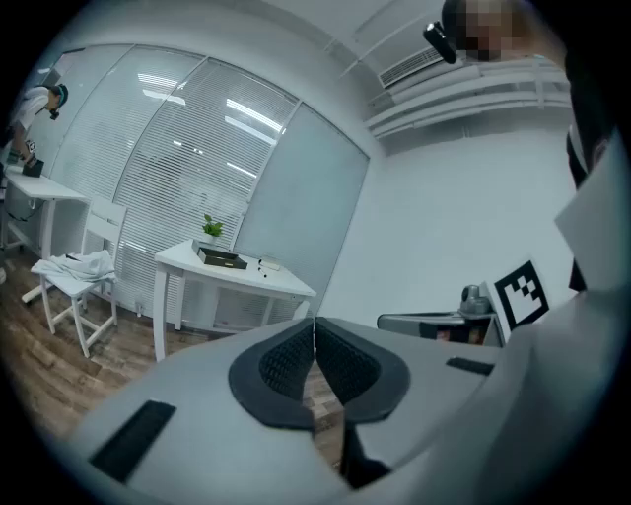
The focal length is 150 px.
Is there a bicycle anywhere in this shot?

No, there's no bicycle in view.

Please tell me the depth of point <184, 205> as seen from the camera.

0.89 m

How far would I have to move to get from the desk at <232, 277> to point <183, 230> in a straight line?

0.75 m

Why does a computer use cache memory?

It keeps frequently used data close to the CPU so it can be read faster than from main memory.

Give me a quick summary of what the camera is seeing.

A fisheye view past a dark two-fingered gripper into a white room with a plant on a white table, a folding chair, frosted glass panels with blinds, a black-and-white marker and two people at the edges.

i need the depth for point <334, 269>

1.72 m

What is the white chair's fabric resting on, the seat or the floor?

The fabric is resting on the seat of the white chair.

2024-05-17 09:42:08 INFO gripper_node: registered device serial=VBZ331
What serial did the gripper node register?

VBZ331

